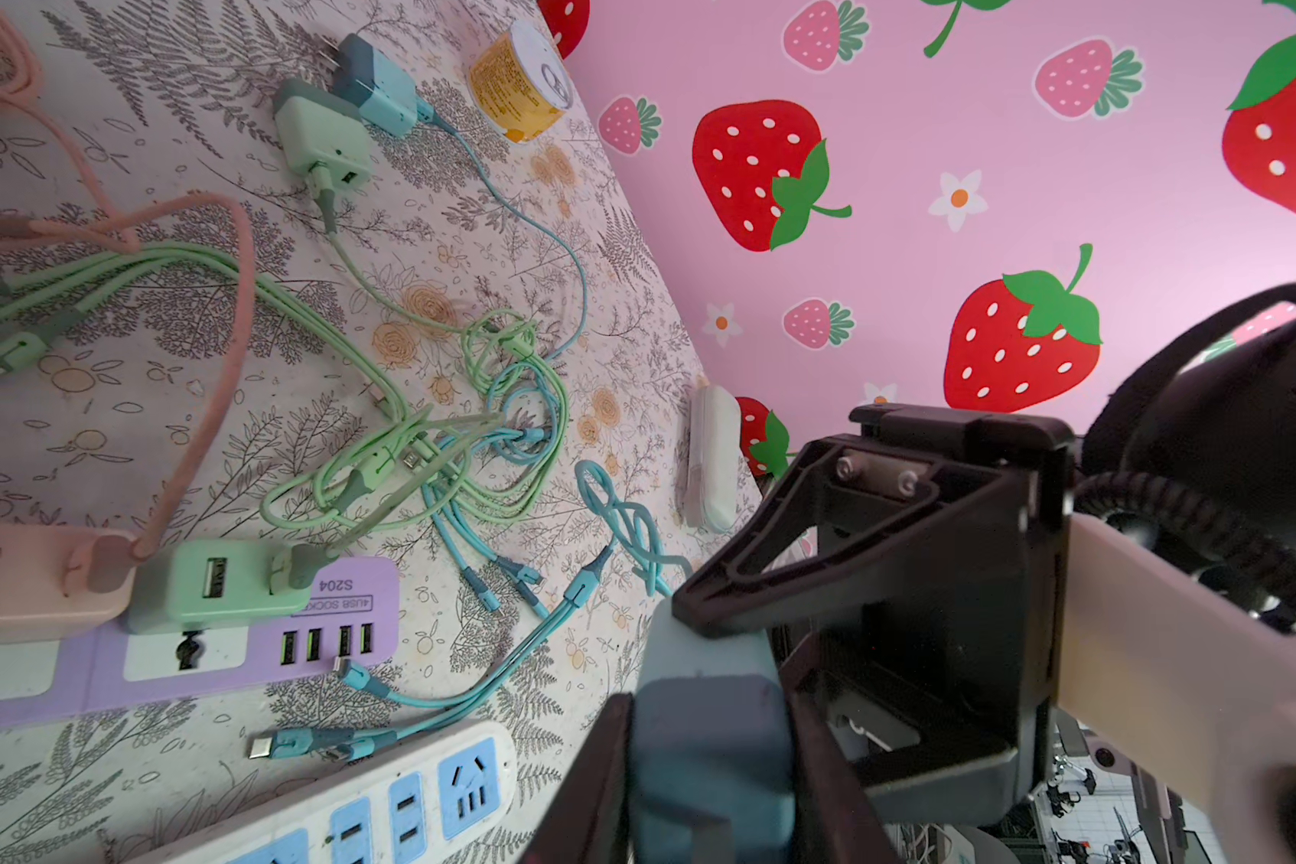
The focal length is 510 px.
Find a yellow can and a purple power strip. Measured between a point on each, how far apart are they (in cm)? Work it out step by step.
Yellow can: pixel (517, 74), depth ≈ 45.3 cm
Purple power strip: pixel (354, 601), depth ≈ 24.9 cm
Difference in the image plane ≈ 37.0 cm
Depth difference = 45.3 - 24.9 = 20.4 cm
Total distance = √(difference in the image plane² + depth difference²) = √(37.0² + 20.4²) = 42.3 cm
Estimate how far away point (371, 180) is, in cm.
35.7
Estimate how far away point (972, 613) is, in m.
0.136
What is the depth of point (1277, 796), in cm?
9.0
